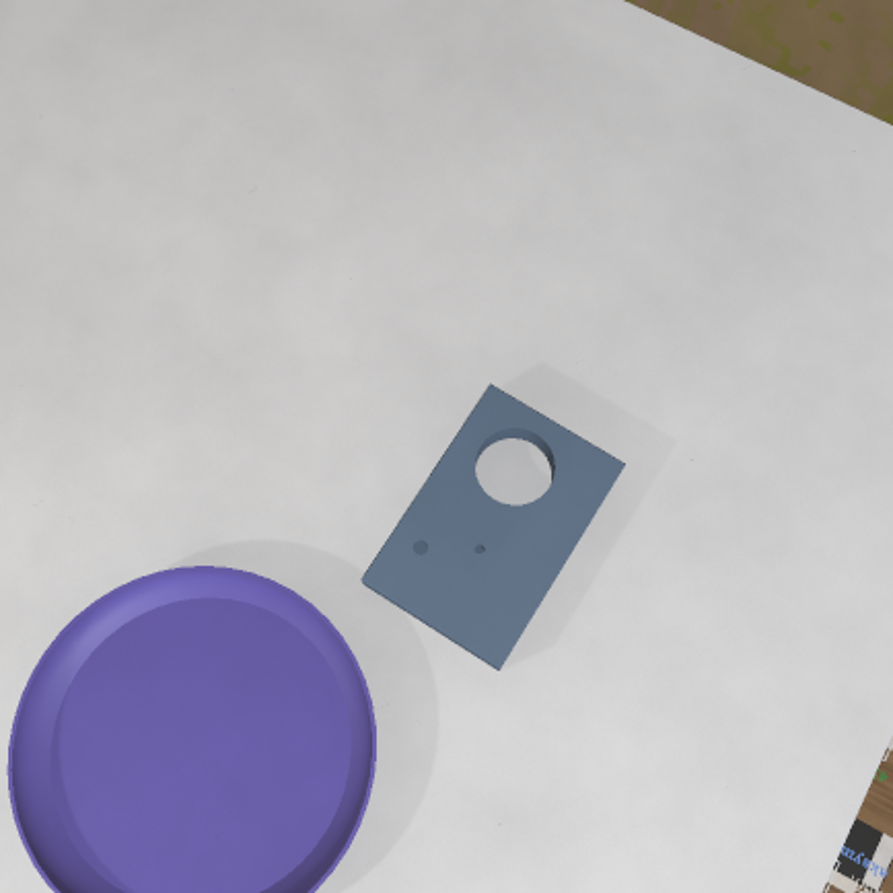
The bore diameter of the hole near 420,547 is 0.6 cm.
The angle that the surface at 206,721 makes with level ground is 0 deg.
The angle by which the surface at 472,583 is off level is 0 deg.
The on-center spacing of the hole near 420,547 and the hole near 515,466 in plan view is 5.2 cm.
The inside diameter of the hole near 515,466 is 3.3 cm.
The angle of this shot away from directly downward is 16 deg.
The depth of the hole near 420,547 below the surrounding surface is 0.5 cm.
